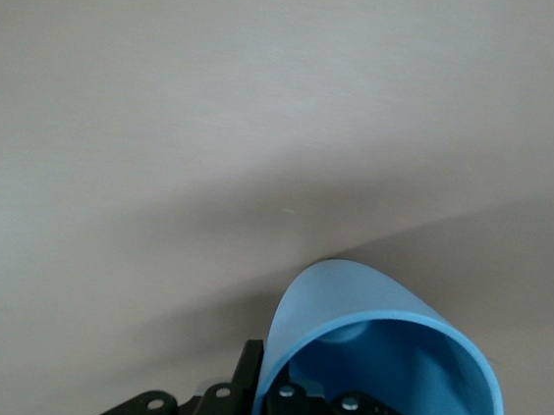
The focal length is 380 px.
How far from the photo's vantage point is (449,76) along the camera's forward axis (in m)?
0.20

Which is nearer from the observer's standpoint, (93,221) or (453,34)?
(453,34)

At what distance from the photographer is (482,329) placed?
0.23 meters

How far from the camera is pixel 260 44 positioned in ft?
0.67

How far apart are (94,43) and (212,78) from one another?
66 millimetres

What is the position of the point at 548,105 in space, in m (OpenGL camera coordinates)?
(0.146, 0.055, -0.200)

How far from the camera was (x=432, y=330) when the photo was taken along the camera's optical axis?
16.1 cm

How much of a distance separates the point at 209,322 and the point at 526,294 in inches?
7.60

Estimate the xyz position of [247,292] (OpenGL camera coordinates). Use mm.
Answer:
(-18, -52, -230)

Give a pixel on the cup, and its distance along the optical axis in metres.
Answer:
(355, 303), 0.126 metres

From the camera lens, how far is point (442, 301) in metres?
0.22

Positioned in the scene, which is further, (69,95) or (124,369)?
(124,369)

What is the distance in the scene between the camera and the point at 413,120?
0.676 feet

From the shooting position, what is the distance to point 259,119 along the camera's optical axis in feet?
0.69

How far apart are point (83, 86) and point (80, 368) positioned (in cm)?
17.6

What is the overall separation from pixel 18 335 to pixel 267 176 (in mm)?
191

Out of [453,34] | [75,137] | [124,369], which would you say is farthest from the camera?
[124,369]

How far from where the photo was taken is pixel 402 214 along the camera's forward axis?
0.708 feet
